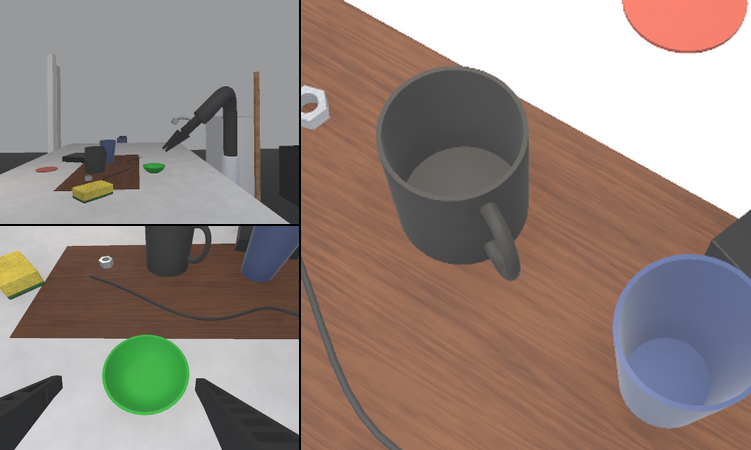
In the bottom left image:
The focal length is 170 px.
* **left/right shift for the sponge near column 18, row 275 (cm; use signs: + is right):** -21.8
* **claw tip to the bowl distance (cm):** 10.5
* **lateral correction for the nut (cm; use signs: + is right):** -7.1
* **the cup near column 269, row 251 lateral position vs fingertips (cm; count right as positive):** 21.3
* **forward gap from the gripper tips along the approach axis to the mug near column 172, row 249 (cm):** 22.3
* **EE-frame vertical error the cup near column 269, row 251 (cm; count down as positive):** -12.9
